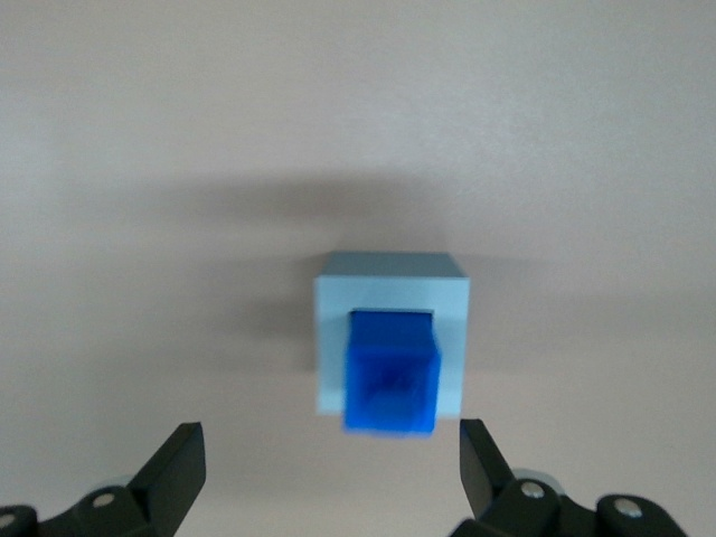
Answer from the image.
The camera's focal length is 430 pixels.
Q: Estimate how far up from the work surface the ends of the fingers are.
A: I'd estimate 0.187m.
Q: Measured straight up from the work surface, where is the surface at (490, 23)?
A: Its height is 0.000m.
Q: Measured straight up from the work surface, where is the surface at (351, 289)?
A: It's 0.077m up.
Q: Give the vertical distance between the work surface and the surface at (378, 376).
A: It's 0.131m up.
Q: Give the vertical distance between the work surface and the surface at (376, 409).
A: It's 0.134m up.
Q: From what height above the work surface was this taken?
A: The camera is at 0.325m.
